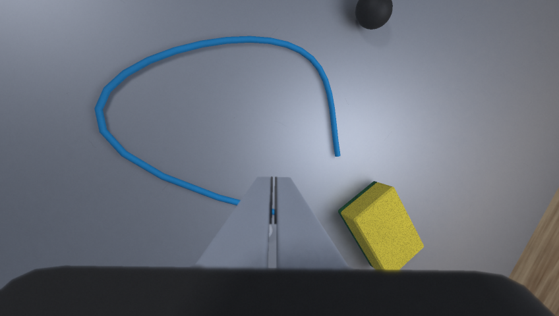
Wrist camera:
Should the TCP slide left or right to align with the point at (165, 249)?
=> Left.
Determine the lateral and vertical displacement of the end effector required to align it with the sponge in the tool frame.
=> 12.5 cm to the right and 13.3 cm down.
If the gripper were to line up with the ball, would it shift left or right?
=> Right.
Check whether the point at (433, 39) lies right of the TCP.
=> Yes.
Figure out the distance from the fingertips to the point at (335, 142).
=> 20.9 cm.
